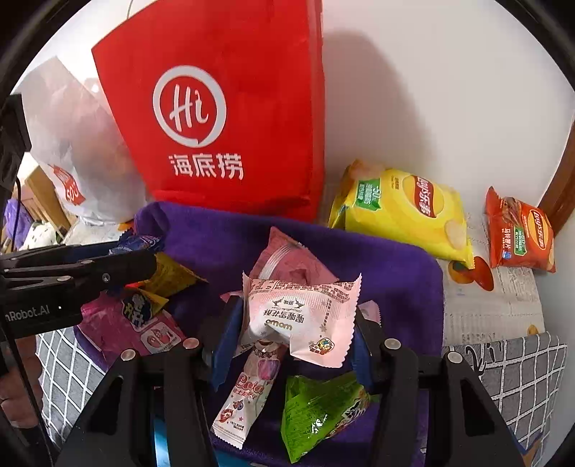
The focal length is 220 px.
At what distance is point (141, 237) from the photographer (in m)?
0.126

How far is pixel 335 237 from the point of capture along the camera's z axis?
0.211 meters

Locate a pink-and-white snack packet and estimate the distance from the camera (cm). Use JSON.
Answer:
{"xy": [302, 313], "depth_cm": 9.7}

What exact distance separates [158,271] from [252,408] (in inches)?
5.37

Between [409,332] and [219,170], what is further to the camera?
[219,170]

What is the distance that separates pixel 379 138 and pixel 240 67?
206 millimetres

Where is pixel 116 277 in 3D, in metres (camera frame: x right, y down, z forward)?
(-0.099, 0.018, 0.095)

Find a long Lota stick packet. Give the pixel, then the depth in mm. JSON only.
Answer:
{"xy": [248, 388], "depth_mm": 133}

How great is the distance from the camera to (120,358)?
5.7 cm

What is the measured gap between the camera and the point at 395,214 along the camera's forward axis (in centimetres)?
21.6

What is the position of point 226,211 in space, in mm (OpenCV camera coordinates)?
(-72, -37, 235)

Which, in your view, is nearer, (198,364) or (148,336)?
(198,364)

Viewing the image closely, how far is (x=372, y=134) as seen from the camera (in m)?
0.252

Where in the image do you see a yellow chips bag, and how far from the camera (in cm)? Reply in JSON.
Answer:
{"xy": [406, 212], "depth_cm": 21.7}

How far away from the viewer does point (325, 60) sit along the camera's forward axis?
192 mm

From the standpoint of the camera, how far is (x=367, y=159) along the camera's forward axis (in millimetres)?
279

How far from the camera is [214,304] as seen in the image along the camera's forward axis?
202 mm

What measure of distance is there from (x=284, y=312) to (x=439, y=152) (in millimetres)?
301

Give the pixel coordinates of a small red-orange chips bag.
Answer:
(518, 234)

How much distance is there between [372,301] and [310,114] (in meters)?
0.160
